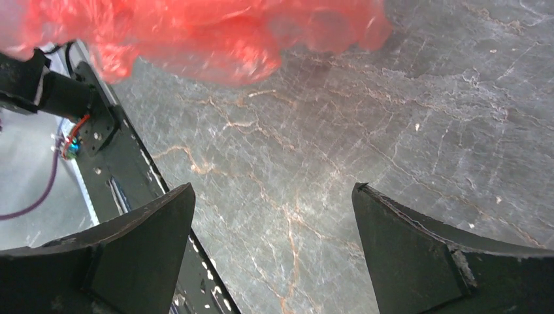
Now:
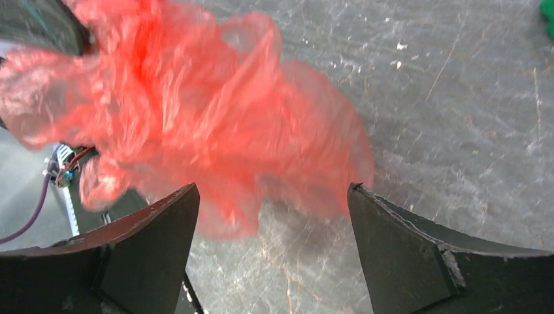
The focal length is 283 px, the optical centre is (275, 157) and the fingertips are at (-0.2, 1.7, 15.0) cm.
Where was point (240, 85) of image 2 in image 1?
out of view
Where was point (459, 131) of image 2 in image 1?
[472, 30]
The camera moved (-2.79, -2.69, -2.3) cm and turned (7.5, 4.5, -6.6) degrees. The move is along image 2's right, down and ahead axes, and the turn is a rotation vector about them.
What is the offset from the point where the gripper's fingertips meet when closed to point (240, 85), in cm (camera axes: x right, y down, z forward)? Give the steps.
In image 1: out of view, so can't triangulate
Depth by eye ≈ 14.0 cm
Right of the camera = (x - centre x) * depth / focal length = (240 - 275) * 14.0 / 283 = -1.7 cm
Down from the camera = (y - centre y) * depth / focal length = (85 - 157) * 14.0 / 283 = -3.6 cm
Offset = (right, down, depth) - fingertips = (-1.7, -3.6, 14.0) - (-0.2, 1.7, 15.0) = (-1.5, -5.3, -1.0) cm
Is that point where the fingertips would close? no
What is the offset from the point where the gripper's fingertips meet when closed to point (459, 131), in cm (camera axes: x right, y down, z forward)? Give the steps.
In image 1: (472, 30)
Lens distortion: small
Corrected for the turn = (472, 30) rotated by (-7.5, -4.5, 6.6) degrees = (443, 97)
Parallax in y = 97 - 131 = -34 px
Pixels from centre = 97 - 157 = -60 px
Depth = (focal length * move down - pixels from centre * move ahead) / parallax = (283 * (-2.69) - (-60) * (-2.3)) / (-34) = (-761.27 - 138) / (-34) = -899.27 / (-34) = 26.4 cm
Right of the camera ≈ 17.3 cm
Down from the camera ≈ -2.5 cm
Offset = (right, down, depth) - fingertips = (17.3, -2.5, 26.4) - (-0.2, 1.7, 15.0) = (17.5, -4.2, 11.4) cm
Is that point where the fingertips would close? no
